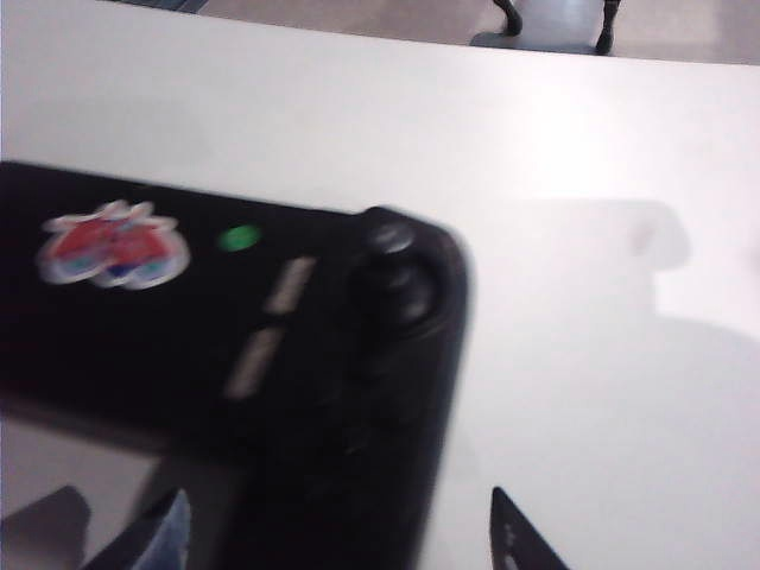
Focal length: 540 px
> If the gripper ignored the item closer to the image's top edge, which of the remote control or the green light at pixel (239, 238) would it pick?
the remote control
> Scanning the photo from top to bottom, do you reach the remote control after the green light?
yes
